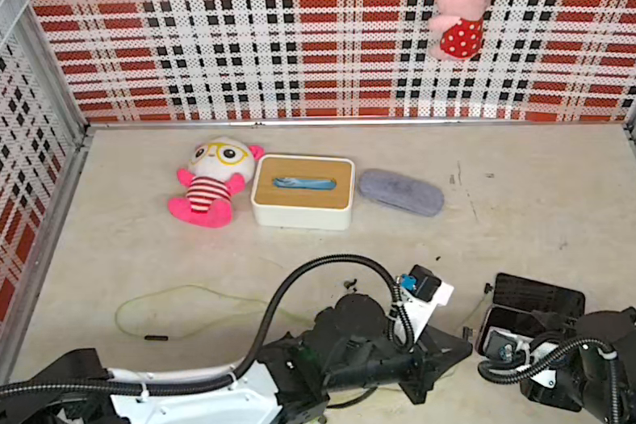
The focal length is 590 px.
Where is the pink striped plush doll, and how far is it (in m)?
(219, 170), 1.075 m
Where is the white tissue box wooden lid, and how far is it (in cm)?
(305, 183), 110.0 cm
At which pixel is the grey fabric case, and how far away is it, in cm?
(391, 191), 108.3 cm
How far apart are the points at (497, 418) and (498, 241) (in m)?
0.312
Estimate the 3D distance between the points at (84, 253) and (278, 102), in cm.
48.9
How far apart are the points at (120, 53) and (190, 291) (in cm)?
48.5
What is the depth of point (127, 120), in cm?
128.1
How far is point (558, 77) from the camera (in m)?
1.203
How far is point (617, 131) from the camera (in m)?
1.235
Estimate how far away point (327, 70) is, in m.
1.198
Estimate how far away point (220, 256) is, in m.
1.035
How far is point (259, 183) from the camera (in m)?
1.066
